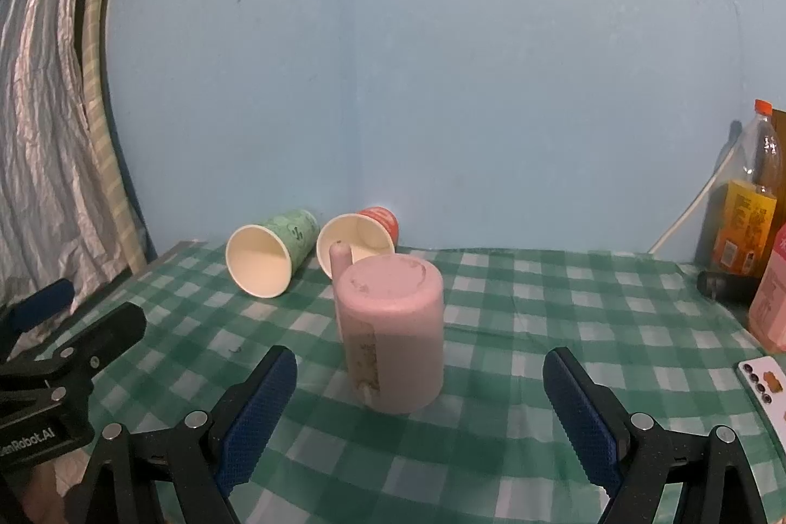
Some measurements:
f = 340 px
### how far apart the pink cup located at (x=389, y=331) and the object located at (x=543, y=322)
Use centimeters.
approximately 18.2 cm

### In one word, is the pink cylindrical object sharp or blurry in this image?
Sharp

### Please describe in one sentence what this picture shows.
Black robotic gripper parts extend over a table with a green and white checked cloth, on which stand a pink cylindrical object, two paper cups lying on their sides and, at the right, some bottles, against a pale blue wall.

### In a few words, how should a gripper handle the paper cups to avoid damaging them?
Grip lightly to avoid crushing.

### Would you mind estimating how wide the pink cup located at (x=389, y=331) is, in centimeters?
approximately 6.5 cm

